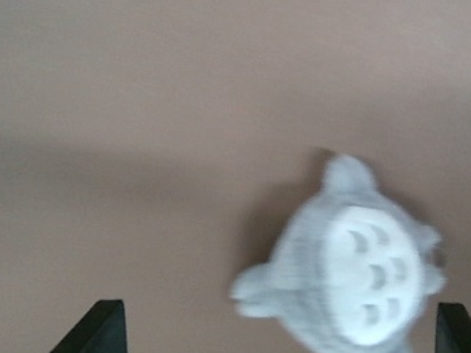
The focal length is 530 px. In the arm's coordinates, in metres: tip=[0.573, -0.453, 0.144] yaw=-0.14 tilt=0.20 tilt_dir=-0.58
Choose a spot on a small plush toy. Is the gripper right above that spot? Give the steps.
Small plush toy: pixel (346, 280)
Where the gripper would land: (250, 198)
Offset right in the picture ≈ 0.045 m
Offset up in the picture ≈ -0.030 m
Picture right, in the arm's axes = (cos(yaw), sin(yaw)) = (cos(-0.14), sin(-0.14)) = (0.990, -0.140)
Picture up, in the arm's axes = (-sin(yaw), cos(yaw)) = (0.140, 0.990)
Move = offset right · picture right + offset up · picture up = 0.045 · (0.990, -0.140) + (-0.030) · (0.140, 0.990) = (0.040, -0.036) m
New position = tip + move = (0.573, -0.453) + (0.040, -0.036) = (0.613, -0.489) m
Distance to move = √(0.040² + (-0.036)²) = 0.054 m
Lined up (within 0.02 m)? 0.054 ≥ 0.02, so no
